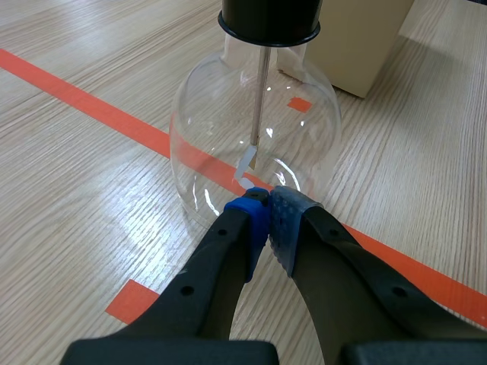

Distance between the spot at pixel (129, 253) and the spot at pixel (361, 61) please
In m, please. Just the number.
0.24
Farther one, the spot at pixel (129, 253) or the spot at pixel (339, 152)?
spot at pixel (339, 152)
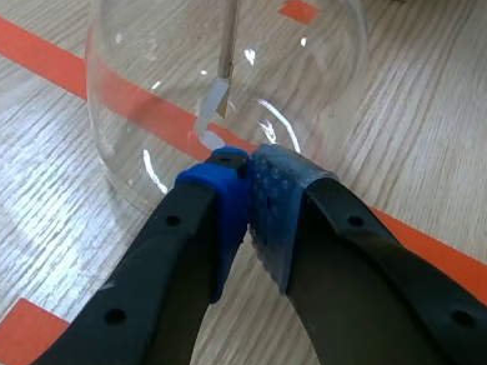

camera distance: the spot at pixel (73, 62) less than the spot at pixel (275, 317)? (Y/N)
N.
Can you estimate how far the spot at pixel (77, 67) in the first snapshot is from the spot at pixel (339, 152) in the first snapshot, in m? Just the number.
0.25
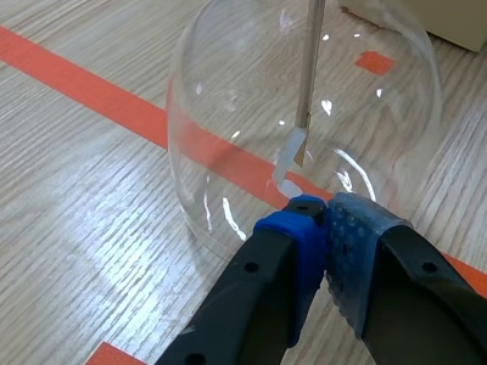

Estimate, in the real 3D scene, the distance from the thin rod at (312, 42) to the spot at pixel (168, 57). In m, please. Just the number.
0.16
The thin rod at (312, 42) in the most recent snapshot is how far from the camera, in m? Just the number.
0.12
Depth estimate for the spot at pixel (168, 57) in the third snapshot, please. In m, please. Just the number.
0.27
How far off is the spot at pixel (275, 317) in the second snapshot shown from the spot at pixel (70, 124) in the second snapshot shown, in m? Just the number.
0.12
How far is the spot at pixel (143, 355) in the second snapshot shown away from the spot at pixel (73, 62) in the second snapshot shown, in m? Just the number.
0.19
